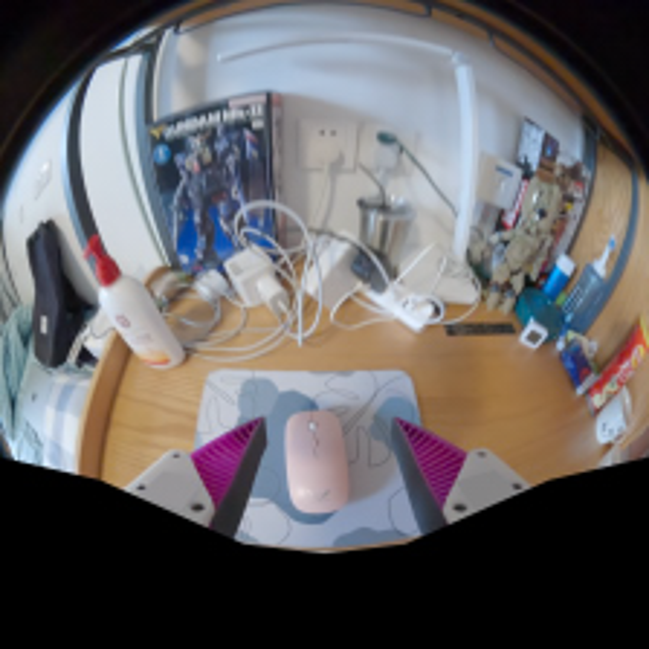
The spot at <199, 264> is three centimetres above the table.
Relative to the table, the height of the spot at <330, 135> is twenty-three centimetres.
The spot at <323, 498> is four centimetres above the table.
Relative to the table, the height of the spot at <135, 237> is eight centimetres.
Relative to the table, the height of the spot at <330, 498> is four centimetres.
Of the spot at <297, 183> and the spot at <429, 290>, the spot at <297, 183> is higher.
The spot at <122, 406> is zero centimetres above the table.
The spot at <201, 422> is zero centimetres above the table.
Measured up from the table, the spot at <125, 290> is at fourteen centimetres.
